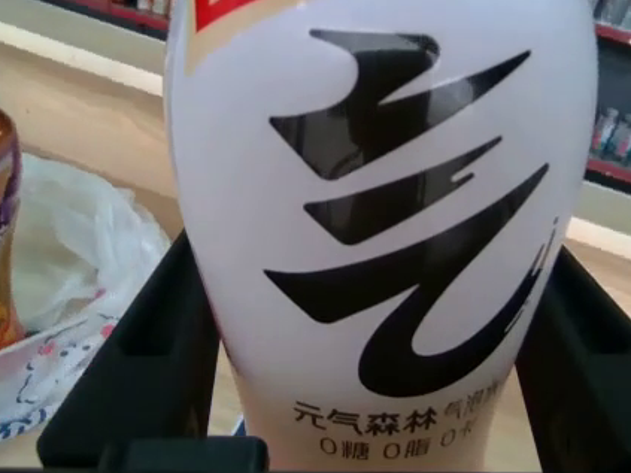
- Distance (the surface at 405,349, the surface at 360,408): 0.6 inches
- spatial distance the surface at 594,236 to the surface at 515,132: 15.1 inches
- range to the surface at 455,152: 2.4 inches
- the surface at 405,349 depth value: 3.0 inches
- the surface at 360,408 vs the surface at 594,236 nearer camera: the surface at 360,408
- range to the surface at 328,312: 2.9 inches
